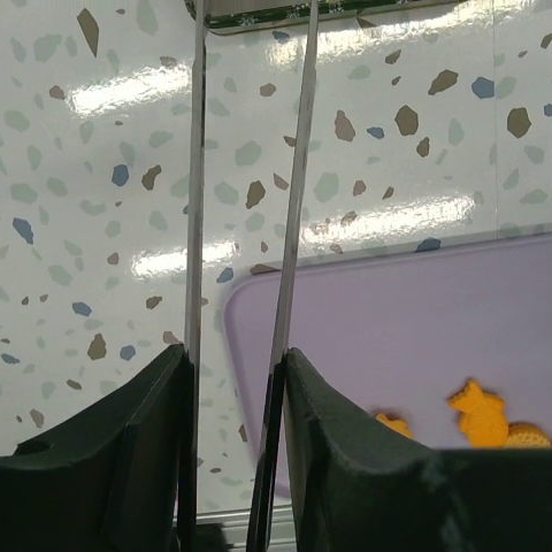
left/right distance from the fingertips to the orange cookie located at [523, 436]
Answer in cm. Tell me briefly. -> Maybe 22.5 centimeters to the right.
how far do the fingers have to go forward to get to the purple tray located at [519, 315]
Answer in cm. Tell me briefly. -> It's 12.0 centimeters.
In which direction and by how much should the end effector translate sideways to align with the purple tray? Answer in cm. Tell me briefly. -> Just about 20.4 centimeters to the right.
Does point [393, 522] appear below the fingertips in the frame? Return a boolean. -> True.
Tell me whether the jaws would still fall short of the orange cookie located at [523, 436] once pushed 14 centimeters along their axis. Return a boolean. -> false
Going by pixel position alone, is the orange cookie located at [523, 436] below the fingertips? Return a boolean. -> True.
